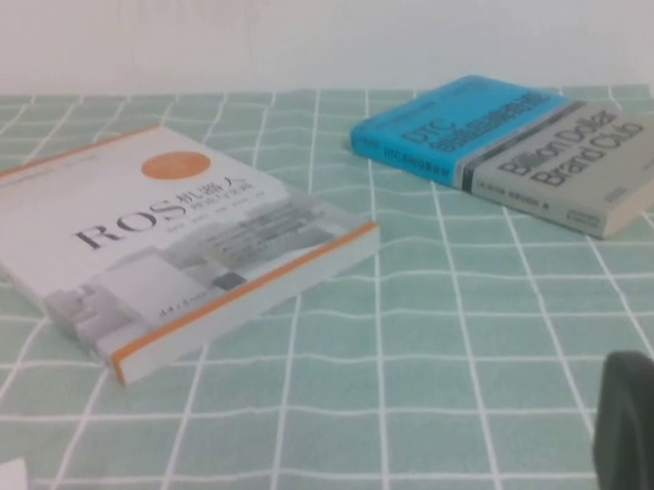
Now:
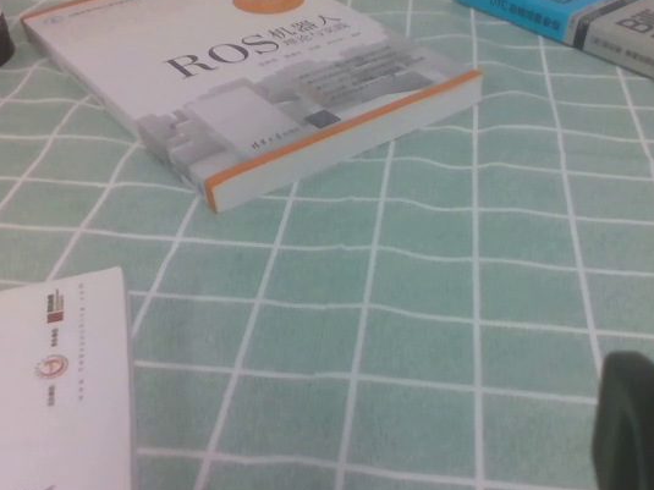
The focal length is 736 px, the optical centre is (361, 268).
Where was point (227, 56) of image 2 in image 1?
[136, 225]
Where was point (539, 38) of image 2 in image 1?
[431, 183]
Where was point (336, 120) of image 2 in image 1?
[243, 281]
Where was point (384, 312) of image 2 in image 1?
[294, 476]
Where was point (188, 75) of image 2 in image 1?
[96, 246]
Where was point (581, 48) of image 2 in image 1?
[469, 191]
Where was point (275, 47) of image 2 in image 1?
[182, 211]
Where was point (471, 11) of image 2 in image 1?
[368, 161]
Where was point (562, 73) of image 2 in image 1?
[454, 216]
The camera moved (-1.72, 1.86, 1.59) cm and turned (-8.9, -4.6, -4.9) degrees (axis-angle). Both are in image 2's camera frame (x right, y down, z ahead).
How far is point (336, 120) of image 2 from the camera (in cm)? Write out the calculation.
Same point in image 1: (243, 281)
Lens distortion: small
Corrected for the turn = (243, 281) rotated by (8.9, 4.6, 4.9) degrees = (306, 159)
Shift in y = 159 - 120 = 39 px
Pixels from centre = 159 - 268 = -109 px
Depth = (focal length × move down - pixels from centre × move ahead) / shift = (736 × 1.86 - (-109) × 1.59) / 39 = (1368.96 - (-173.31)) / 39 = 1542.27 / 39 = 39.5 cm
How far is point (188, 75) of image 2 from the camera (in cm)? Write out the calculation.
Same point in image 1: (96, 246)
Lens distortion: small
Corrected for the turn = (96, 246) rotated by (8.9, 4.6, 4.9) degrees = (164, 112)
Shift in y = 112 - 75 = 37 px
Pixels from centre = 112 - 268 = -156 px
Depth = (focal length × move down - pixels from centre × move ahead) / shift = (736 × 1.86 - (-156) × 1.59) / 37 = (1368.96 - (-248.04)) / 37 = 1617 / 37 = 43.7 cm
